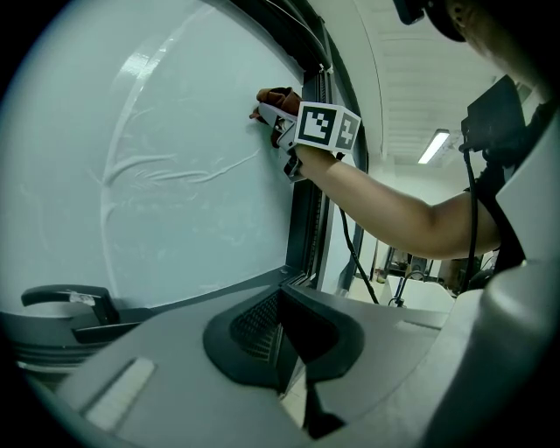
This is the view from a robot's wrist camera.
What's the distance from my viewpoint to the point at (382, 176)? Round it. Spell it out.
two hundred thirty-nine centimetres
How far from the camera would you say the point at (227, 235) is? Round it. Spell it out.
twenty-three centimetres
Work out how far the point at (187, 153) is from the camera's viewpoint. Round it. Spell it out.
sixteen centimetres
